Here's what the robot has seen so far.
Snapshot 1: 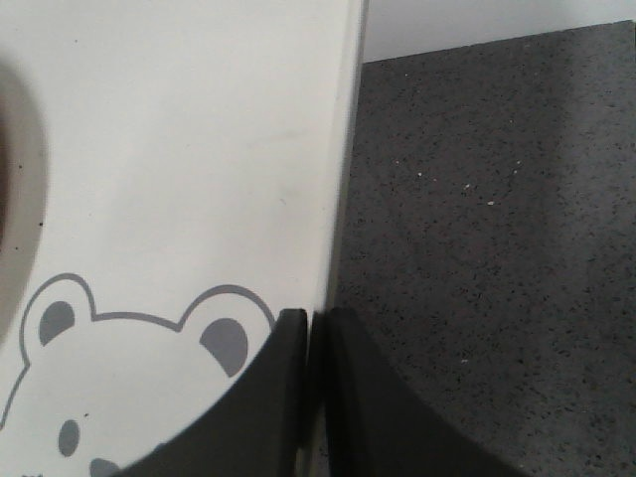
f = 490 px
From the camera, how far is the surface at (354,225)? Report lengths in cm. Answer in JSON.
{"estimate_cm": 33.3}
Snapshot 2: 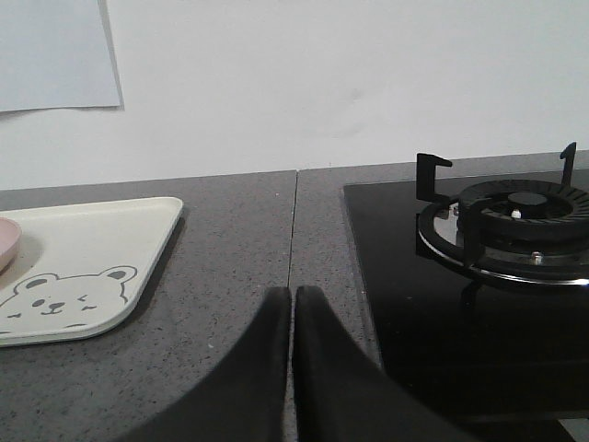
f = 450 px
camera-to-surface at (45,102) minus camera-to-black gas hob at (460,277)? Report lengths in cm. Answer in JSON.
{"estimate_cm": 29.2}
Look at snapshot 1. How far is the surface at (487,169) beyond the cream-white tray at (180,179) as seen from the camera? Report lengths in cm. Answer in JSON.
{"estimate_cm": 15.0}
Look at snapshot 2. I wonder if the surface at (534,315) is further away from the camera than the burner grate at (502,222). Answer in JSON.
{"estimate": false}
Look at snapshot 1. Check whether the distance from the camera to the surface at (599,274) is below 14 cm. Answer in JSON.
{"estimate": false}
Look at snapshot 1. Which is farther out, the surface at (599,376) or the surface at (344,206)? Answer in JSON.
{"estimate": "surface at (599,376)"}
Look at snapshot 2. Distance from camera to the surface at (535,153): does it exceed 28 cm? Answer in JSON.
{"estimate": true}
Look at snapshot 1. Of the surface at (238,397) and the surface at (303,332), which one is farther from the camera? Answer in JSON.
{"estimate": "surface at (303,332)"}
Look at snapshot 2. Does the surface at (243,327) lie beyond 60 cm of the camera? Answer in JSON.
{"estimate": false}
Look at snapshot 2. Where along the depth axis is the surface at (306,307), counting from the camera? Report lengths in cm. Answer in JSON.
{"estimate_cm": 10.1}
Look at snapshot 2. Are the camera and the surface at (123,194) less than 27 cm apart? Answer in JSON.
{"estimate": false}
